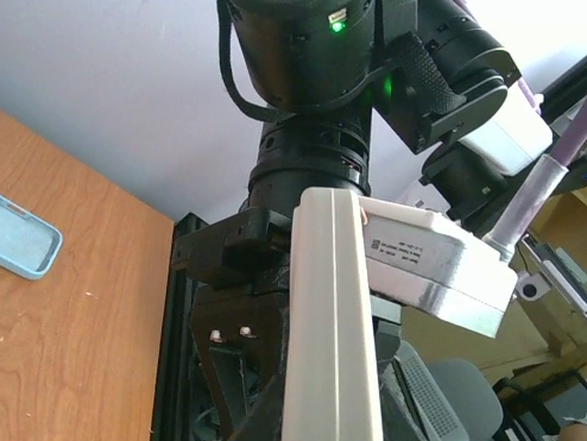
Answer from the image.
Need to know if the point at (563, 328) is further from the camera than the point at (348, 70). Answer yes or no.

Yes

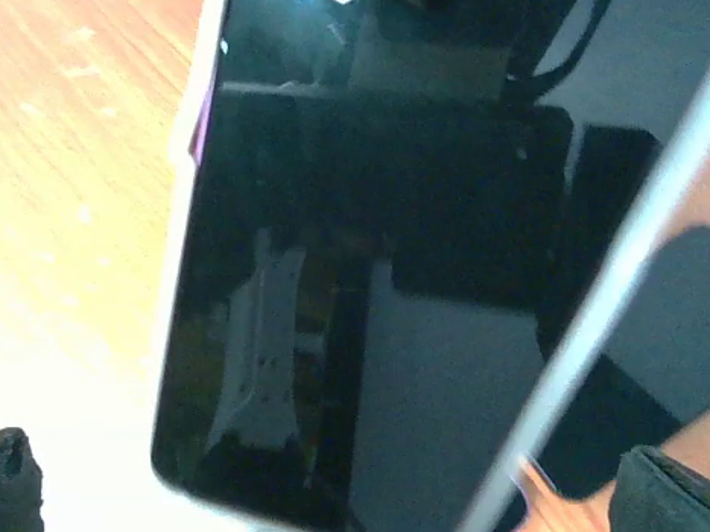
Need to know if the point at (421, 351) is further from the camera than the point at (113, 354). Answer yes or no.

No

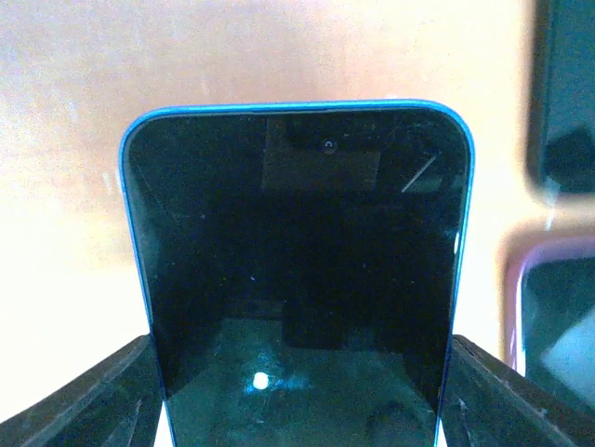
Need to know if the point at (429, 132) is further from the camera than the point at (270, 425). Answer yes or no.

No

